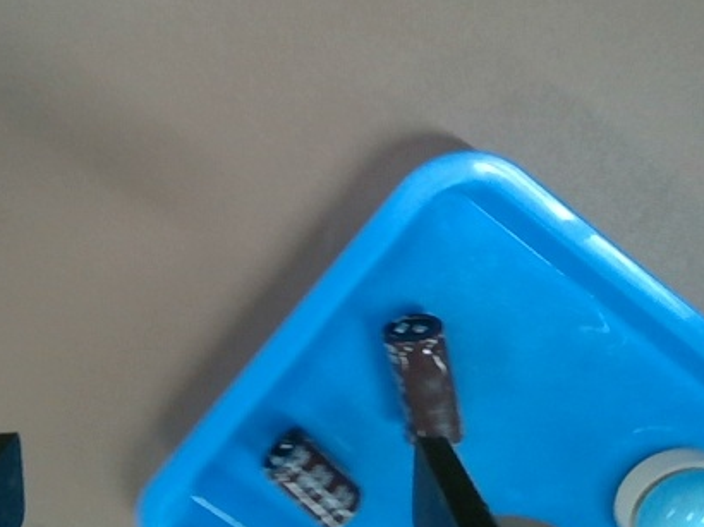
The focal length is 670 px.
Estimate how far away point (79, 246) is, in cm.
33.3
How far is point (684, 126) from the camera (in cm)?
31.0
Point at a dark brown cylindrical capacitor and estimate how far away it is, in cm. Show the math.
Position in the image: (412, 340)
Edges: (398, 386), (450, 375)
Span in pixels = sqrt((450 - 398)^2 + (386 - 375)^2) = 53 px
Real span: about 2.5 cm
Depth = focal length * real span / span in pixels = 670 * 2.5 / 53 = 31.6 cm
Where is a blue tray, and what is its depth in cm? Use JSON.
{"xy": [588, 371], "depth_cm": 33.6}
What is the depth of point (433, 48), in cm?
30.4
